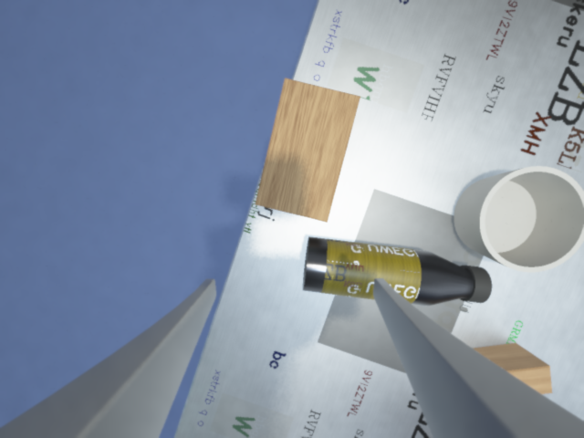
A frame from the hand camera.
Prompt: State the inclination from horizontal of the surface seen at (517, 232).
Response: 0 deg

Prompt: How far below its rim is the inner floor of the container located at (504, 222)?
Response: 3.7 cm

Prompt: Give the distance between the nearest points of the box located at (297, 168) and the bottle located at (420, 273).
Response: 1.4 cm

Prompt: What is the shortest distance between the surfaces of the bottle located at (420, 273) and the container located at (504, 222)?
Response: 0.9 cm

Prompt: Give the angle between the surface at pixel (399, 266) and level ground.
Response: 29 deg

